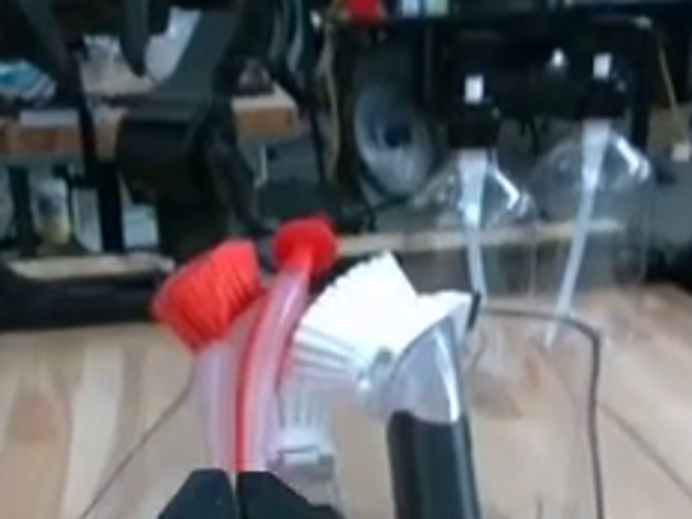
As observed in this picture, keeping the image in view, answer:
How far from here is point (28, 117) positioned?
5.461 feet

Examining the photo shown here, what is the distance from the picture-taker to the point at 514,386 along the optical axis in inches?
24.78

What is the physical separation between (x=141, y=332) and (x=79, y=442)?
179 millimetres

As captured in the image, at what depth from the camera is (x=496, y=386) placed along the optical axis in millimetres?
630

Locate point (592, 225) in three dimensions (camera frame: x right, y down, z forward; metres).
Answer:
(0.151, -0.019, 0.659)

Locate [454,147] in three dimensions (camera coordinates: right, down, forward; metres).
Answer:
(0.059, -0.063, 0.588)

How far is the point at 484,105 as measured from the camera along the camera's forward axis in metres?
0.571

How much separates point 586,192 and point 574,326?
0.094 metres

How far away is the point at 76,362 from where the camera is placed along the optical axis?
2.163 ft

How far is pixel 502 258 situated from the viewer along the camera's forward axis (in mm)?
612

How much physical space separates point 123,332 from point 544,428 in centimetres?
31.5

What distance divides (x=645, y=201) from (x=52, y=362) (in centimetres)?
40.6

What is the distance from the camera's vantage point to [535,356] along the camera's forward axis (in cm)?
66.8

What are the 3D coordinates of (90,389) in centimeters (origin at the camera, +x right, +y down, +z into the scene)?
(-16.8, 8.5, 62.0)

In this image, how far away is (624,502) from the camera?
0.496m

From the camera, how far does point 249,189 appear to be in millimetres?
698
